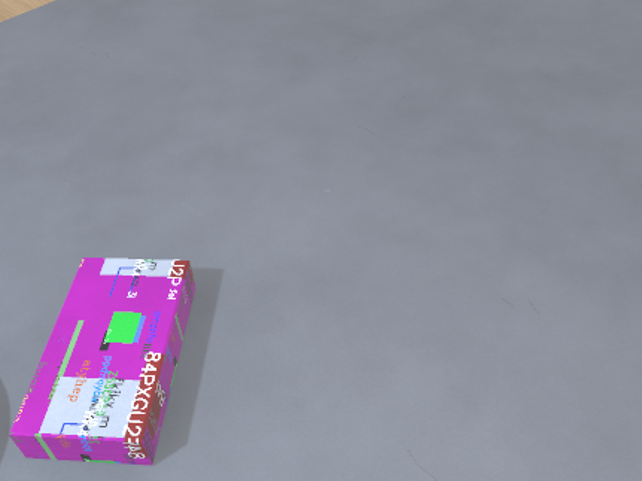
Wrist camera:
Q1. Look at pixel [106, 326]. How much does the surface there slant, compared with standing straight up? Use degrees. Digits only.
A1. 90

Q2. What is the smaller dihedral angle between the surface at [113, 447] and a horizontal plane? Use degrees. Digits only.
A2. 89

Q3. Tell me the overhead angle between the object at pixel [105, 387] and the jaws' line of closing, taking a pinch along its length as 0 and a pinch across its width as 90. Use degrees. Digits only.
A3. 85

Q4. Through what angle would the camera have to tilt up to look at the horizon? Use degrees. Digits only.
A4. 44

